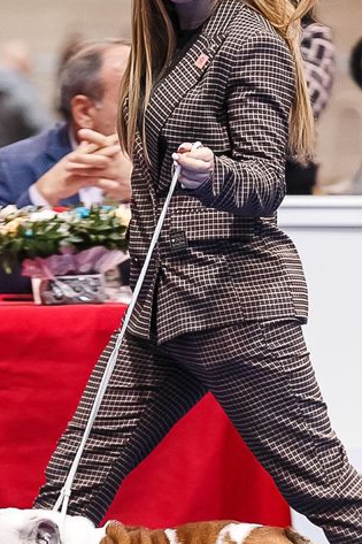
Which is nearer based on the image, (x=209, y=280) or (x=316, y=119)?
(x=209, y=280)

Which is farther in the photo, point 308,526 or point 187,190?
point 308,526

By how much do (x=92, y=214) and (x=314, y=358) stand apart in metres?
2.65

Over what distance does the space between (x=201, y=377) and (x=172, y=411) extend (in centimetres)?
23

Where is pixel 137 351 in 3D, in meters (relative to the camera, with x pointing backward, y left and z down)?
(-7.69, 0.09, 0.17)

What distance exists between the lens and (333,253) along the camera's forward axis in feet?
37.2

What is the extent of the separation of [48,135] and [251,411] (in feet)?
8.47

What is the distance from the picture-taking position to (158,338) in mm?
7483

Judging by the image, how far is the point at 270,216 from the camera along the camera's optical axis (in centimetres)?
753

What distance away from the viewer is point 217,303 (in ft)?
24.1

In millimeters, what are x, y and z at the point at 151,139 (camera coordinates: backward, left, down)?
(-7490, 63, -278)

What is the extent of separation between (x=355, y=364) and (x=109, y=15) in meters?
8.45

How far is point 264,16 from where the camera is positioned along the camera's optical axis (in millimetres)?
7560

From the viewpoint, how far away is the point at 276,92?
7.28 metres

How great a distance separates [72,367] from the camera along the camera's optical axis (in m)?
8.71

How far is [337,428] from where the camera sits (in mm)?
11438

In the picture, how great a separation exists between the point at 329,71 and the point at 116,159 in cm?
217

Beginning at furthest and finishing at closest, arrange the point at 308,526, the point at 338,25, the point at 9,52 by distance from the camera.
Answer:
the point at 9,52, the point at 338,25, the point at 308,526

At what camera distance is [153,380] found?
25.2ft

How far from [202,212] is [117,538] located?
698mm

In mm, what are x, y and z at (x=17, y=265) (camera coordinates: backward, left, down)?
(-8966, 411, -17)

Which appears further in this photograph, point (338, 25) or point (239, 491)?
point (338, 25)

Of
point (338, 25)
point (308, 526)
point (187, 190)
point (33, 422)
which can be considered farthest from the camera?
point (338, 25)
